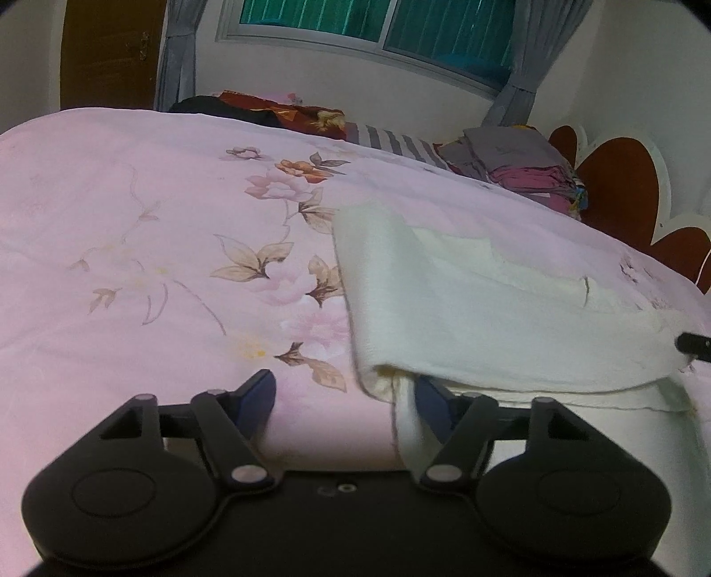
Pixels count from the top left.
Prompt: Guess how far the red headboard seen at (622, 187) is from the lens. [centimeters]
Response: Somewhere near 102.7 cm.

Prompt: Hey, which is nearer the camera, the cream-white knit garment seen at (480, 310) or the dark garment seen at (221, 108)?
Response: The cream-white knit garment, it seems.

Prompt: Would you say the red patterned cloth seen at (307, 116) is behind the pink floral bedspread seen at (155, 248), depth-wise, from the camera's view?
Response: yes

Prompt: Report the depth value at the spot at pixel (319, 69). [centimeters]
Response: Roughly 140.6 cm from the viewpoint.

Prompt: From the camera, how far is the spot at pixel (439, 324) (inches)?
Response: About 7.3 in from the camera.

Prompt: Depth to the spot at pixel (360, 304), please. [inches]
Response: Close to 7.2 in.

